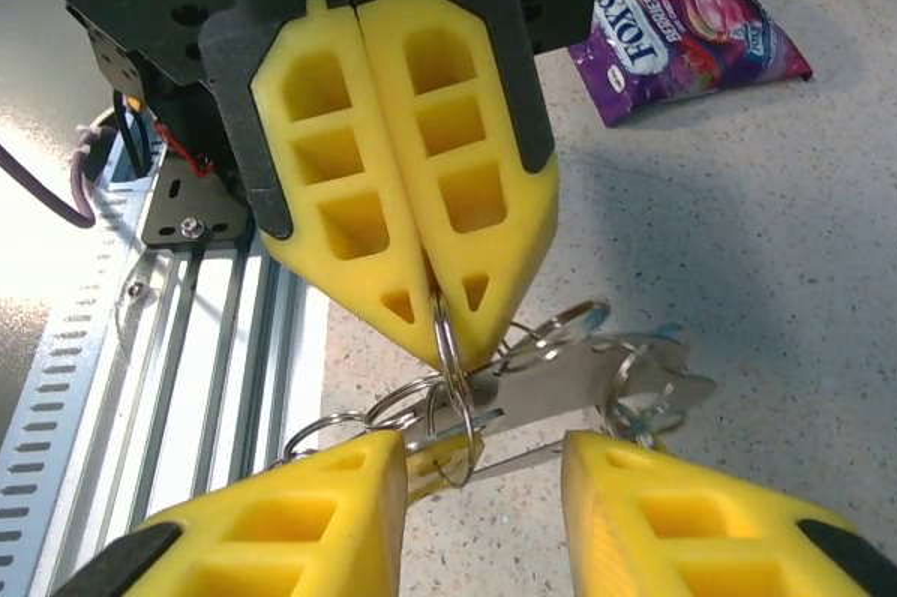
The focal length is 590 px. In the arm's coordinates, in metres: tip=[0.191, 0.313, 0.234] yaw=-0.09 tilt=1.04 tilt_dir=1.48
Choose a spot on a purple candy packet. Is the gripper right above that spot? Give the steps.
Purple candy packet: at (686, 35)
Where the gripper would land: (486, 573)
Gap right in the image ≈ 0.155 m
Gap up in the image ≈ 0.346 m
Image right, in the arm's axes = (cos(yaw), sin(yaw)) = (cos(-0.09), sin(-0.09)) = (0.996, -0.090)
Image up, in the arm's axes = (-sin(yaw), cos(yaw)) = (0.090, 0.996)
Move = gap right × image right + gap up × image up = 0.155 × (0.996, -0.090) + 0.346 × (0.090, 0.996) = (0.186, 0.331) m
Target = tip + move = (0.191, 0.313) + (0.186, 0.331) = (0.377, 0.644) m
Length of the move = √(0.186² + 0.331²) = 0.380 m
Lined up (within 0.02 m)? 0.380 ≥ 0.02, so no
